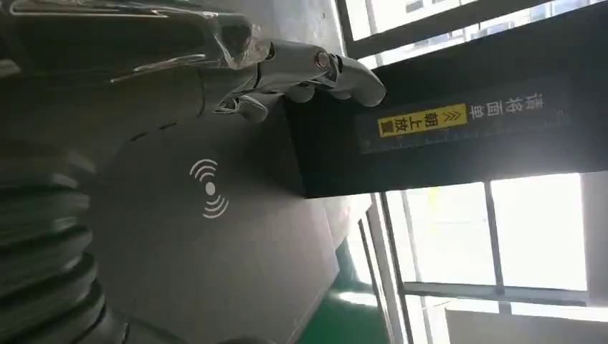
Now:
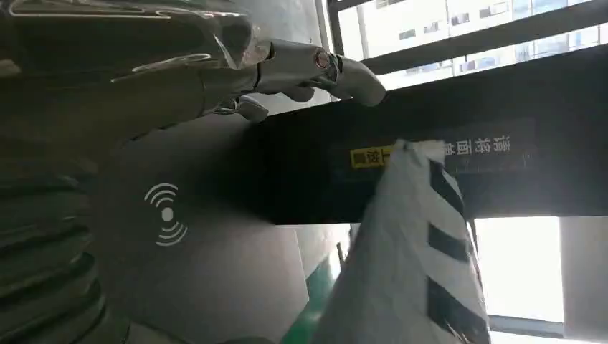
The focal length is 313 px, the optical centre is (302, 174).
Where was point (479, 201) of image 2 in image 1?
[509, 162]
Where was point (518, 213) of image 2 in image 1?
[550, 170]
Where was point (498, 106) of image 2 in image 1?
[529, 64]
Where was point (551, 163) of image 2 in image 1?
[584, 118]
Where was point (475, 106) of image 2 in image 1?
[504, 66]
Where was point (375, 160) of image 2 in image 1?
[403, 127]
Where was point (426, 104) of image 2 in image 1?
[454, 68]
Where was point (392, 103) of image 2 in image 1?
[414, 70]
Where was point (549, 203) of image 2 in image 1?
[583, 159]
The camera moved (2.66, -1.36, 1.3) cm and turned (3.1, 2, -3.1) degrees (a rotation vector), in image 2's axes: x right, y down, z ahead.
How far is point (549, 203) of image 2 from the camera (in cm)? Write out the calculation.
Same point in image 1: (583, 159)
Lens distortion: small
With the camera's turn undone = (583, 159) rotated by (-3.1, -2, 3.1) degrees = (564, 191)
Disparity in x = 564 - 549 = 15 px
Pixels from centre = 564 - 302 = 262 px
Depth = (focal length × move right - pixels from centre × move ahead) / disparity = (313 × 2.66 - 262 × 1.3) / 15 = (832.58 - 340.6) / 15 = 491.98 / 15 = 32.8 cm
